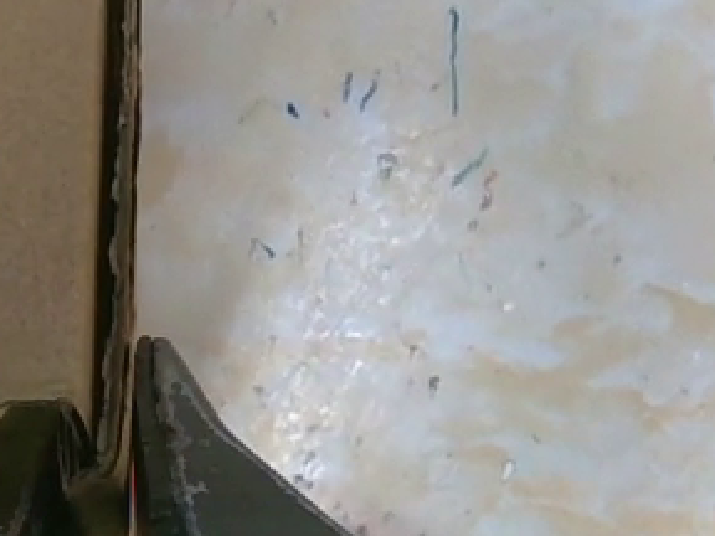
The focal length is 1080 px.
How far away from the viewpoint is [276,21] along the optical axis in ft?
0.815

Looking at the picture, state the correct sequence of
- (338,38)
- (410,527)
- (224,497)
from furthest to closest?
(410,527)
(338,38)
(224,497)

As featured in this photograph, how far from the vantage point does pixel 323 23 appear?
0.250 metres

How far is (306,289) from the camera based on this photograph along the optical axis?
266mm

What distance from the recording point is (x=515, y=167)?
0.873ft

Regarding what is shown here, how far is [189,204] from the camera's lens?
0.840 feet

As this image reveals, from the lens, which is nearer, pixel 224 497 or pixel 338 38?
pixel 224 497

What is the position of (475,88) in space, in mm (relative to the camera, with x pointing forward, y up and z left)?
(260, 42, -26)

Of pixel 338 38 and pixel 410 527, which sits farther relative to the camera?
pixel 410 527

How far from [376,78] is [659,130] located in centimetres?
6.8

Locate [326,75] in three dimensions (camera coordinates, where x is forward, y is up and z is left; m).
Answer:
(0.254, 0.045, 0.008)

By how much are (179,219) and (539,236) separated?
8.7 centimetres

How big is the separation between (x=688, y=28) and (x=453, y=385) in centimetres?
10.1

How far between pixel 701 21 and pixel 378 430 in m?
0.123

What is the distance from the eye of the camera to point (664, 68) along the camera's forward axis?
26.6cm

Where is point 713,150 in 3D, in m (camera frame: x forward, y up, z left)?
(0.272, 0.028, -0.082)

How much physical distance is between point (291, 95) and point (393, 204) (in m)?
0.036

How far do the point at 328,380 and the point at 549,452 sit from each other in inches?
2.32

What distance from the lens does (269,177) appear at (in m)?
0.258

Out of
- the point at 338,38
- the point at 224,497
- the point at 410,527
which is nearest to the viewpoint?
the point at 224,497

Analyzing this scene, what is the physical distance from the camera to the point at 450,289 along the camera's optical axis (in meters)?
0.271

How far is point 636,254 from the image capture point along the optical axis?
276mm
